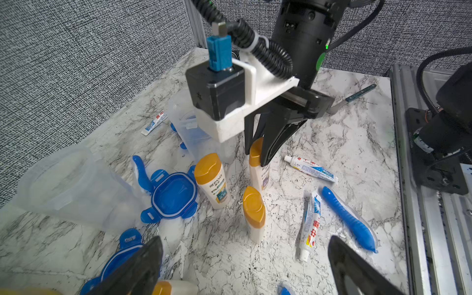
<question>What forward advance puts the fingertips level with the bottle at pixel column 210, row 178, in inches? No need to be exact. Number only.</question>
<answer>4</answer>
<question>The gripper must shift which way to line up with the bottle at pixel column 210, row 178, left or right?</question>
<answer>left</answer>
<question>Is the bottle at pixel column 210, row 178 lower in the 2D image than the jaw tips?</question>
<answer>no</answer>
